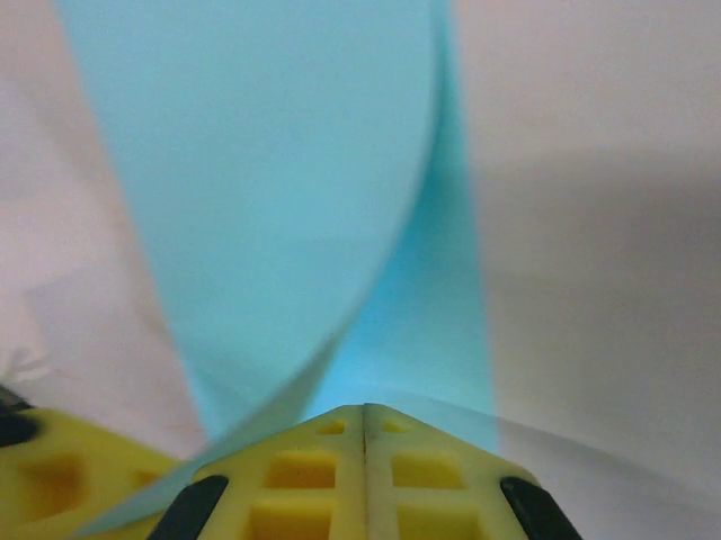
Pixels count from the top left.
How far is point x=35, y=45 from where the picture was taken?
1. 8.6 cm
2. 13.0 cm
2

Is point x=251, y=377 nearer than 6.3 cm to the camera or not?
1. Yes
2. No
2

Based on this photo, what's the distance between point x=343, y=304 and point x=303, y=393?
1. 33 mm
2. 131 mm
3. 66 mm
1

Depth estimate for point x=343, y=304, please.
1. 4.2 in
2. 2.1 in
1

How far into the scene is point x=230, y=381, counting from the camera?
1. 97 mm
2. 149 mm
2

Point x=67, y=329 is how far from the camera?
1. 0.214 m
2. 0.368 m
1

